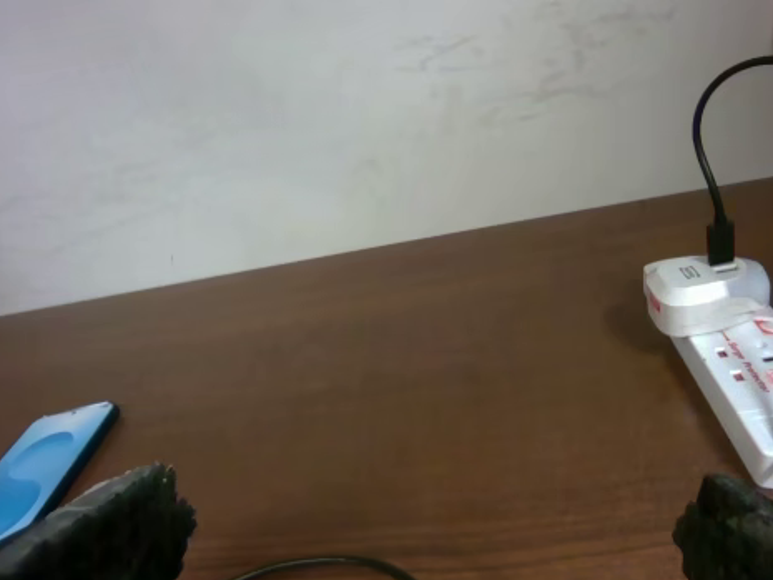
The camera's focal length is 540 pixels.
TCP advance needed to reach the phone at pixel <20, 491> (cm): 20.6
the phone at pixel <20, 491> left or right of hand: left
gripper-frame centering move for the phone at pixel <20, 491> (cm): left 29.1 and down 20.4
